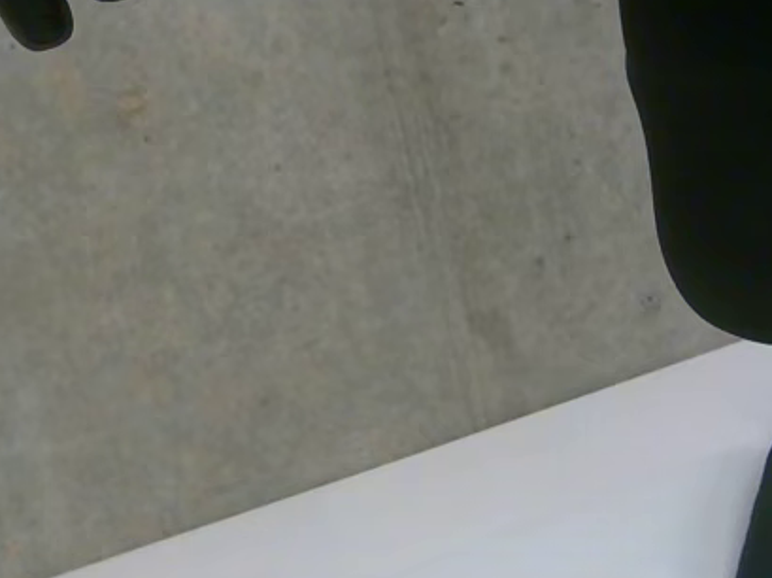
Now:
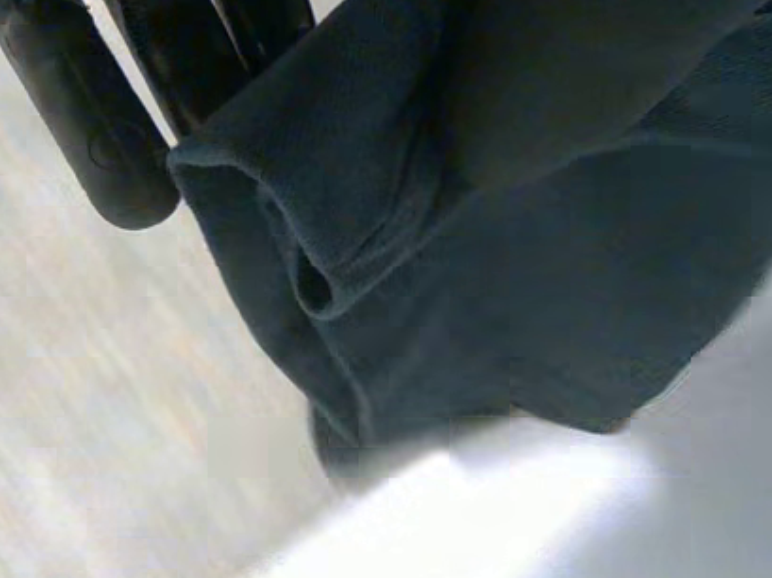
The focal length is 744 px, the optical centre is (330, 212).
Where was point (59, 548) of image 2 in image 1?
[24, 452]
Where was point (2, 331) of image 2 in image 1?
[36, 271]
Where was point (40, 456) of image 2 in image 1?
[33, 377]
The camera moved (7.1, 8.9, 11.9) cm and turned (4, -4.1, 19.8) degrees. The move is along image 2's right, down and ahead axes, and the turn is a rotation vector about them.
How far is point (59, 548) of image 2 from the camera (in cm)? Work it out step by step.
Match in image 1: (24, 452)
Lens distortion: small
Without the rotation = (24, 452) rotated by (-4, 4.1, -19.8) degrees = (183, 586)
Disparity in x = 183 - 59 = 124 px
Pixels from centre = 183 - 330 = -147 px
Depth = (focal length × move right - pixels from centre × move ahead) / disparity = (744 × 7.1 - (-147) × 11.9) / 124 = (5282.4 - (-1749.3)) / 124 = 7031.7 / 124 = 56.7 cm
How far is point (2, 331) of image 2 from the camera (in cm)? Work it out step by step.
Match in image 1: (36, 271)
Lens distortion: small
Without the rotation = (36, 271) rotated by (-4, 4.1, -19.8) degrees = (137, 407)
Disparity in x = 137 - 2 = 135 px
Pixels from centre = 137 - 330 = -193 px
Depth = (focal length × move right - pixels from centre × move ahead) / disparity = (744 × 7.1 - (-193) × 11.9) / 135 = (5282.4 - (-2296.7)) / 135 = 7579.1 / 135 = 56.1 cm
